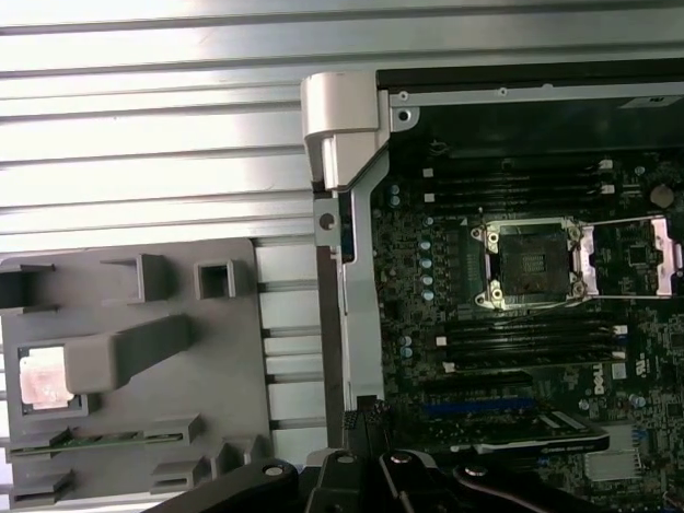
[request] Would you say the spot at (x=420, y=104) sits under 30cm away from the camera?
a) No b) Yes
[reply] b) Yes
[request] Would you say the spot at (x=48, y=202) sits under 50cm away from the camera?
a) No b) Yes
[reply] b) Yes
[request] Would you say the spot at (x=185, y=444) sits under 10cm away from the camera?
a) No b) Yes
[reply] a) No
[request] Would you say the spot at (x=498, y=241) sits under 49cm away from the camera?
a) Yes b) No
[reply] a) Yes
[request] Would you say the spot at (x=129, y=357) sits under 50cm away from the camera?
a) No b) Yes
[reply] b) Yes
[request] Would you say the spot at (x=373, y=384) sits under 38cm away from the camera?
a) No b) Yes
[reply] b) Yes
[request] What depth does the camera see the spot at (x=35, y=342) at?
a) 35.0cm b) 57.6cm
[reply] a) 35.0cm
